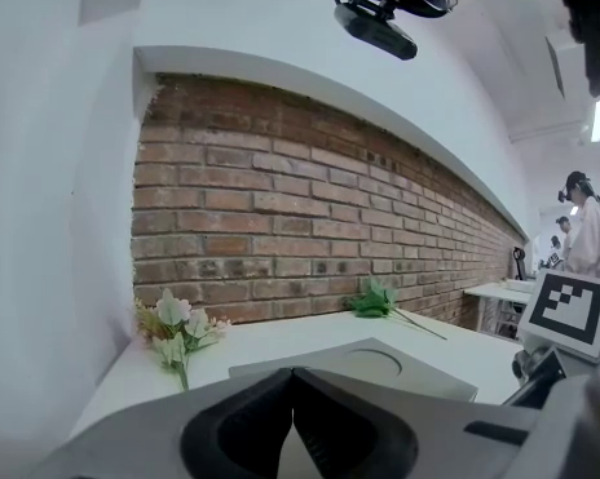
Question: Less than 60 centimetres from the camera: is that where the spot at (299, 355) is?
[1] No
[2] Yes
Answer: 2

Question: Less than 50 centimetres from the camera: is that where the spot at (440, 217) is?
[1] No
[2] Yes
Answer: 1

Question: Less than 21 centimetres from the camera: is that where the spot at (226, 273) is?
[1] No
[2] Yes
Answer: 1

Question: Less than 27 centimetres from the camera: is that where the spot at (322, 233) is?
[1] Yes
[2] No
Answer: 2

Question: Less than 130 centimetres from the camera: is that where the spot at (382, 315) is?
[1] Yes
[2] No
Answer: 1

